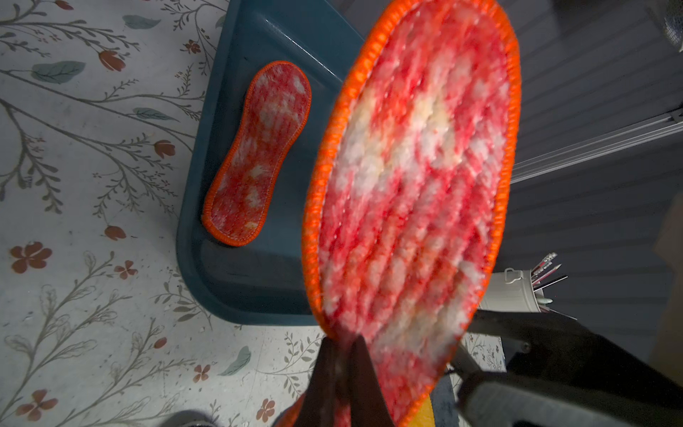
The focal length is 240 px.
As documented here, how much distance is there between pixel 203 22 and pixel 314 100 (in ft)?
0.47

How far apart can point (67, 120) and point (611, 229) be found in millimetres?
889

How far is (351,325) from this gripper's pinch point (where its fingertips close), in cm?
1.4

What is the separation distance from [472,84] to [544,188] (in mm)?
756

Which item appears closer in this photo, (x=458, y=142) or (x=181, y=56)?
(x=458, y=142)

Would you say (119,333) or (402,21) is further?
(119,333)

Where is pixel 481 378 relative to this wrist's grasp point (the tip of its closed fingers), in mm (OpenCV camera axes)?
(41, -5, -25)

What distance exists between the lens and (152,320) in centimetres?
17.4

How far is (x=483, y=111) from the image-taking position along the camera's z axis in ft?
0.29

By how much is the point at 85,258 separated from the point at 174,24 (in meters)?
0.21

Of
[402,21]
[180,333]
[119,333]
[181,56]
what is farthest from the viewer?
[181,56]

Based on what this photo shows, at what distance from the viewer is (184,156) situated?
8.41 inches

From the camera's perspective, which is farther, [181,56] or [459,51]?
[181,56]

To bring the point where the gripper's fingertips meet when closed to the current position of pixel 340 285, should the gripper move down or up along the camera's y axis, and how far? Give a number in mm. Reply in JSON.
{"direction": "up", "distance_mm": 26}

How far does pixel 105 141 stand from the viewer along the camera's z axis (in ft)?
0.59

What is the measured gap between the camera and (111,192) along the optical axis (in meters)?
0.17

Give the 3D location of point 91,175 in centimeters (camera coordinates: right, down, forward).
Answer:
(-17.8, -2.5, 17.0)

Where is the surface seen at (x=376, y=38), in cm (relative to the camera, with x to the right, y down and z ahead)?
(1.1, -5.1, 7.4)

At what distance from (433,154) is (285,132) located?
0.727 feet

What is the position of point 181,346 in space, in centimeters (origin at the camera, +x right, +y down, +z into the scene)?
(-12.2, 9.5, 18.2)

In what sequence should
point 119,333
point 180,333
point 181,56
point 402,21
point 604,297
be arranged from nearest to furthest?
point 402,21 < point 119,333 < point 180,333 < point 181,56 < point 604,297

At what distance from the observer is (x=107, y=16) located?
19.8 cm

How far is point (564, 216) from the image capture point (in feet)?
1.98

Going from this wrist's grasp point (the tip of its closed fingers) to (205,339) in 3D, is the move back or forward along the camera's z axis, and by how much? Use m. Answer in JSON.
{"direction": "forward", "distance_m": 0.098}

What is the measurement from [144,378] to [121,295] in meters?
0.06

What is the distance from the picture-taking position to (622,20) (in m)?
0.36

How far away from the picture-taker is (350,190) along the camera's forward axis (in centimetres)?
8.4
